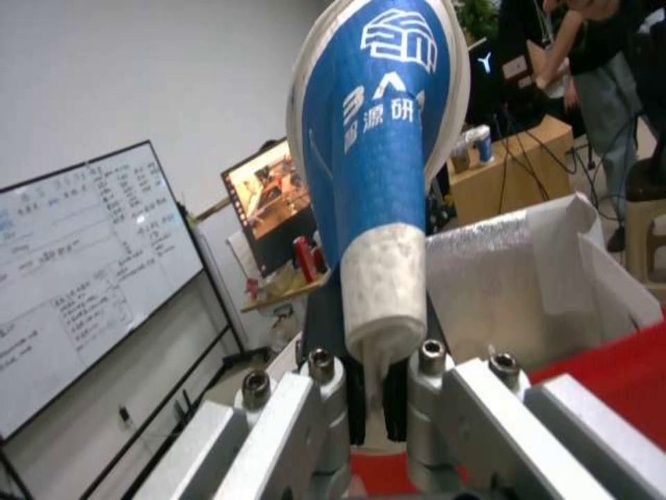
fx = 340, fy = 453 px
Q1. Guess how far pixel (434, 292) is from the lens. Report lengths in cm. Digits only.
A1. 37.6

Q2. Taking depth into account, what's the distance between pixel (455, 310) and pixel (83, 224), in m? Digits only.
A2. 2.360

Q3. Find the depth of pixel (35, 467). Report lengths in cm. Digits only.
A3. 181.2

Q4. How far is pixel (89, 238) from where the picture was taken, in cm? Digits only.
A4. 206.0

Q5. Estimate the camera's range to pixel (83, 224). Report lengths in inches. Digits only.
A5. 80.6

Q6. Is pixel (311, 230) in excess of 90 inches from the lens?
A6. No.

